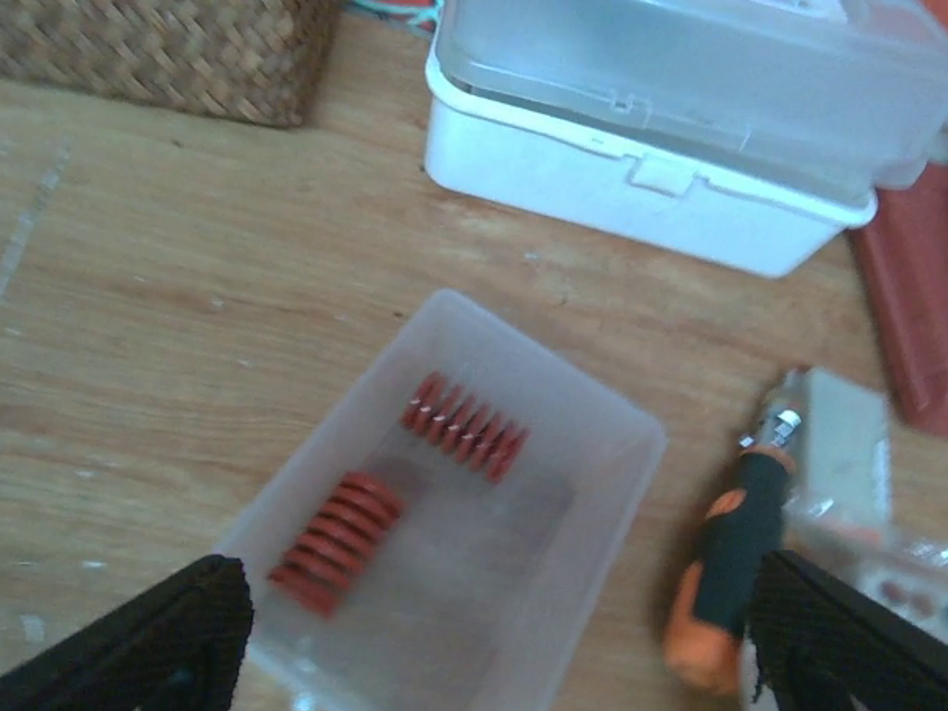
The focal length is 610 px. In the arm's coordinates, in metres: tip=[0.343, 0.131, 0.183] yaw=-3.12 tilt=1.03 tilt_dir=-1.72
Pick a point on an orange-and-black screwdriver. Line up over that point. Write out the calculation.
Orange-and-black screwdriver: at (744, 527)
Where the gripper would land: (388, 672)
Error right in the picture ≈ 0.150 m
Error up in the picture ≈ 0.061 m
Picture right, in the arm's axes = (cos(yaw), sin(yaw)) = (cos(-3.12), sin(-3.12)) = (-1.000, -0.022)
Picture up, in the arm's axes = (-sin(yaw), cos(yaw)) = (0.022, -1.000)
Move = error right · picture right + error up · picture up = 0.150 · (-1.000, -0.022) + 0.061 · (0.022, -1.000) = (-0.149, -0.064) m
New position = tip + move = (0.343, 0.131) + (-0.149, -0.064) = (0.194, 0.067) m
Length of the move = √((-0.149)² + (-0.064)²) = 0.162 m
Already lined up (within 0.02 m)? 0.162 ≥ 0.02, so no
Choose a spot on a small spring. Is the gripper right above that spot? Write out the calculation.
Small spring: at (474, 433)
Where the gripper would land: (388, 672)
Error right in the picture ≈ 0.026 m
Error up in the picture ≈ 0.092 m
Picture right, in the arm's axes = (cos(yaw), sin(yaw)) = (cos(-3.12), sin(-3.12)) = (-1.000, -0.022)
Picture up, in the arm's axes = (-sin(yaw), cos(yaw)) = (0.022, -1.000)
Move = error right · picture right + error up · picture up = 0.026 · (-1.000, -0.022) + 0.092 · (0.022, -1.000) = (-0.024, -0.093) m
New position = tip + move = (0.343, 0.131) + (-0.024, -0.093) = (0.319, 0.038) m
Length of the move = √((-0.024)² + (-0.093)²) = 0.096 m
Lined up (within 0.02 m)? 0.096 ≥ 0.02, so no
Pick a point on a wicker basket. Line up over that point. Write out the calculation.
Wicker basket: at (227, 58)
Where the gripper would land: (388, 672)
Error right in the picture ≈ -0.113 m
Error up in the picture ≈ 0.270 m
Picture right, in the arm's axes = (cos(yaw), sin(yaw)) = (cos(-3.12), sin(-3.12)) = (-1.000, -0.022)
Picture up, in the arm's axes = (-sin(yaw), cos(yaw)) = (0.022, -1.000)
Move = error right · picture right + error up · picture up = -0.113 · (-1.000, -0.022) + 0.270 · (0.022, -1.000) = (0.119, -0.268) m
New position = tip + move = (0.343, 0.131) + (0.119, -0.268) = (0.462, -0.137) m
Length of the move = √(0.119² + (-0.268)²) = 0.293 m
Already lined up (within 0.02 m)? 0.293 ≥ 0.02, so no
